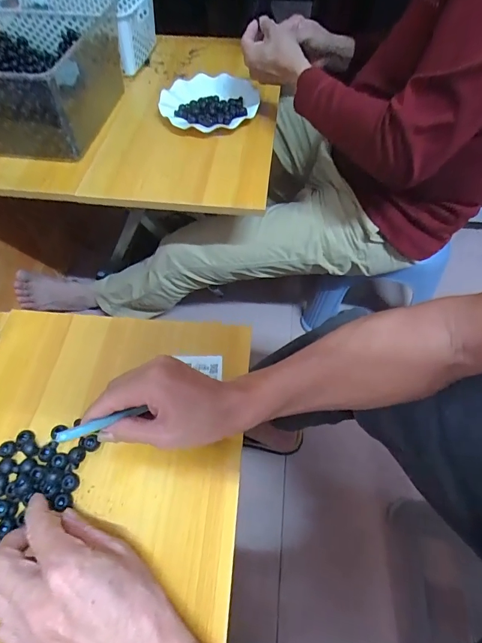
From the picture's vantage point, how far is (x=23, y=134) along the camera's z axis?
0.591 m

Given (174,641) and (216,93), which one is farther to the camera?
(216,93)

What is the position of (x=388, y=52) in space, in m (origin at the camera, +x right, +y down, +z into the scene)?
(0.249, -0.453, 0.610)

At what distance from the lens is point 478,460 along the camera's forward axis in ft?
1.430

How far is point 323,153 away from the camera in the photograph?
2.285 feet

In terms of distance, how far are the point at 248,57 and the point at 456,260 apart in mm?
971

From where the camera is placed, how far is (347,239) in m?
0.656

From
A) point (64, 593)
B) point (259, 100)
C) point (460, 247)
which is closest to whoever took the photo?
point (64, 593)

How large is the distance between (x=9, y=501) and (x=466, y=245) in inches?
52.55

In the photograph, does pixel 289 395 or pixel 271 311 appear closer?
pixel 289 395

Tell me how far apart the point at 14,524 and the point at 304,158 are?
2.709 feet

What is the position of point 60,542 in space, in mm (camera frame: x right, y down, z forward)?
(-125, 153, 260)

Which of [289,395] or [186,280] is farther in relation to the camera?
[186,280]

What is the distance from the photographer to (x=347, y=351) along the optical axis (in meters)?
0.350

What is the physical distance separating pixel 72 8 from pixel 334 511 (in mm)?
1192

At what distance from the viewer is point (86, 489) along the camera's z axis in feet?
1.143

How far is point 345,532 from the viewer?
87.2 cm

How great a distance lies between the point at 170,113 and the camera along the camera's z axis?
0.653 metres

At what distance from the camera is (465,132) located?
44.7cm

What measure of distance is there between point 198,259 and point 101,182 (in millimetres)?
217

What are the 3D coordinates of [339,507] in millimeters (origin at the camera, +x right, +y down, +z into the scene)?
(240, 450, 905)

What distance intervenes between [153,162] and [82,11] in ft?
1.133

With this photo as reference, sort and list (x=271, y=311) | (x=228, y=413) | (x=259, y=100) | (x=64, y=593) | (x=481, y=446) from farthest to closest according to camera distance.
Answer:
(x=271, y=311) → (x=259, y=100) → (x=481, y=446) → (x=228, y=413) → (x=64, y=593)
